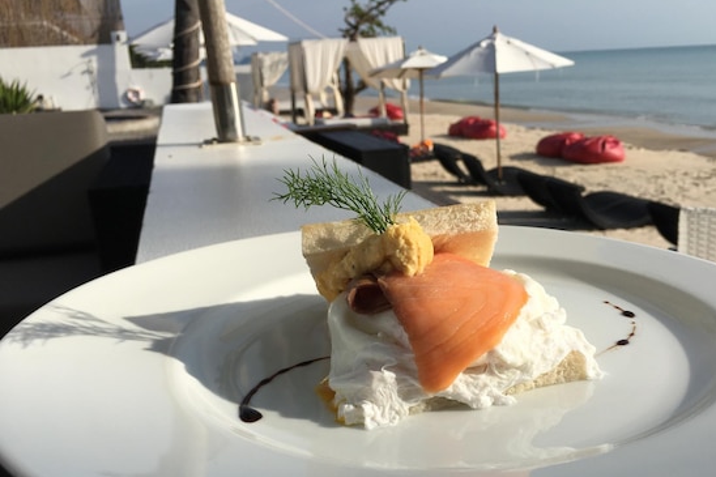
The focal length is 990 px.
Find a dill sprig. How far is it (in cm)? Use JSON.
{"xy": [339, 194], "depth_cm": 38.8}
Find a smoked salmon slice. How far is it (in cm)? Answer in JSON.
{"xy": [452, 314], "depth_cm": 32.5}
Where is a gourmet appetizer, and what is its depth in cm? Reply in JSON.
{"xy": [425, 307], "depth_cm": 32.5}
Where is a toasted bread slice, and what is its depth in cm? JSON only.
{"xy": [437, 225], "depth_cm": 36.3}
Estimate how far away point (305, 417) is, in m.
0.311
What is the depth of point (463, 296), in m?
0.332
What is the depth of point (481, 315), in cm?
32.7
